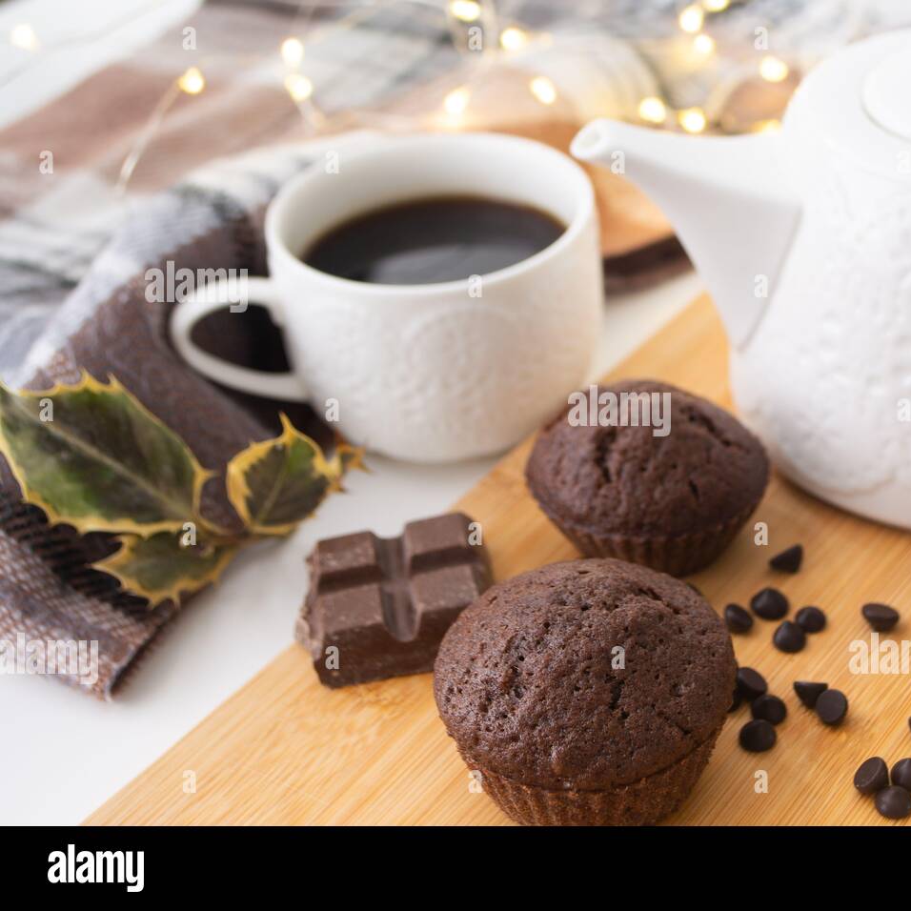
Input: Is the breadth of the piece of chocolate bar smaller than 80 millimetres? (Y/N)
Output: Y
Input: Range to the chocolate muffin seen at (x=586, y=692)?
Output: around 451 millimetres
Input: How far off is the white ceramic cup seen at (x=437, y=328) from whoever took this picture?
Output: around 539 millimetres
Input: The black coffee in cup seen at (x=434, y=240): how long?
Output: around 72 millimetres
